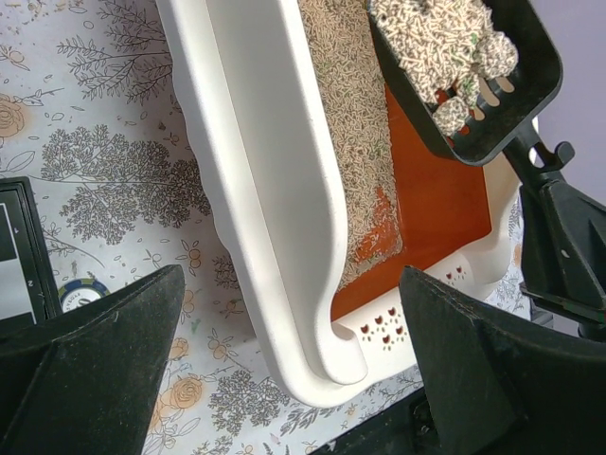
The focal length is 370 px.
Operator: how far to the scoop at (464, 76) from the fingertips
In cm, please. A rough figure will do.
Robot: 16
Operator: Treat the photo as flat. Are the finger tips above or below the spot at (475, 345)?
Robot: above
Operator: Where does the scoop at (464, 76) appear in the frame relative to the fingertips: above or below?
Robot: above
